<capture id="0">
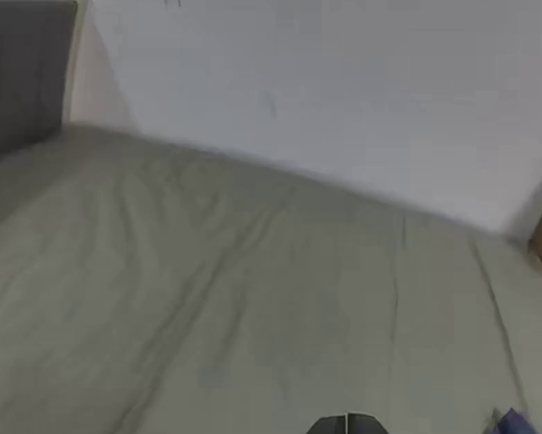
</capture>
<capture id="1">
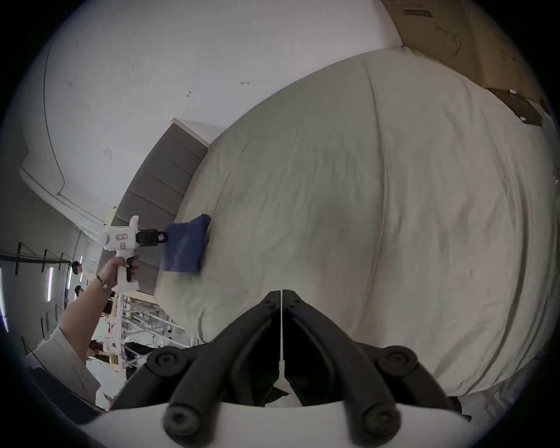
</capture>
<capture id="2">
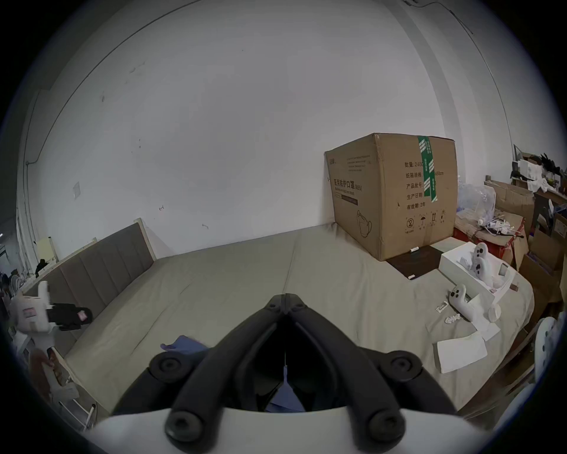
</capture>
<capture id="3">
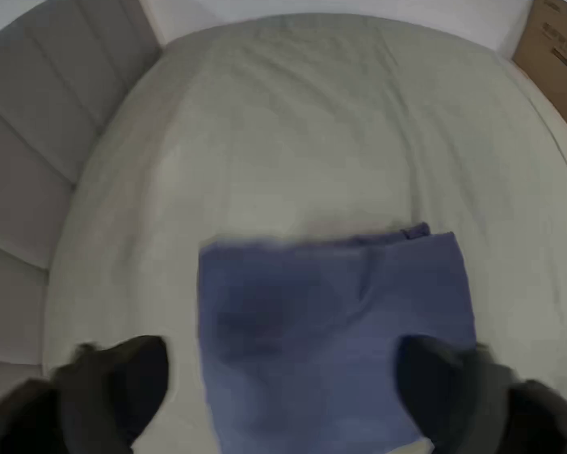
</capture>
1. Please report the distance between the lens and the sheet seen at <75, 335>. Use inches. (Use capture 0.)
Estimated at 15.9 inches.
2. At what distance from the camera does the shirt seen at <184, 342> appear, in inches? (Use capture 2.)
Estimated at 14.4 inches.
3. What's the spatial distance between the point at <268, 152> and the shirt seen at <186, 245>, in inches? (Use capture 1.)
Approximately 15.0 inches.
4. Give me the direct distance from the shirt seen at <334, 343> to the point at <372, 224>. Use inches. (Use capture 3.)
Straight line: 4.8 inches.
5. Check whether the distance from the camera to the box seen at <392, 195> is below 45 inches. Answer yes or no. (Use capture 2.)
yes
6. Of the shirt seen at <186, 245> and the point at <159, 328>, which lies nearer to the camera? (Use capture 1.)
That's the shirt seen at <186, 245>.
